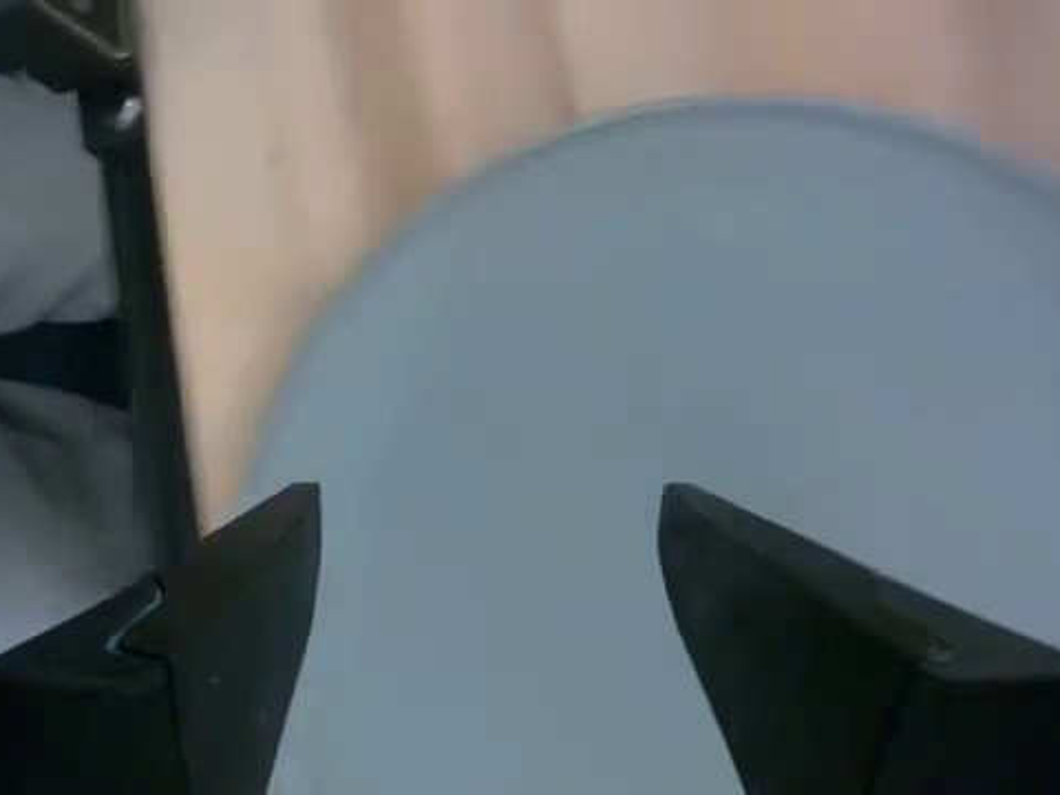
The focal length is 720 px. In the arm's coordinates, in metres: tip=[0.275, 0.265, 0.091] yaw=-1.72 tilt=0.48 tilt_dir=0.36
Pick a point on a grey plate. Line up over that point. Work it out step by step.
Grey plate: at (694, 332)
Going straight down, the gripper lands at: (571, 478)
Gap right in the image ~ 0.033 m
Gap up in the image ~ 0.040 m
Image right, in the arm's axes = (cos(yaw), sin(yaw)) = (cos(-1.72), sin(-1.72)) = (-0.149, -0.989)
Image up, in the arm's axes = (-sin(yaw), cos(yaw)) = (0.989, -0.149)
Move = gap right * image right + gap up * image up = 0.033 * (-0.149, -0.989) + 0.040 * (0.989, -0.149) = (0.035, -0.039) m
Target = tip + move = (0.275, 0.265) + (0.035, -0.039) = (0.310, 0.226) m
Distance to move = sqrt(0.035**2 + (-0.039)**2) = 0.052 m
Already lined up (within 0.02 m)? 0.052 >= 0.02, so no
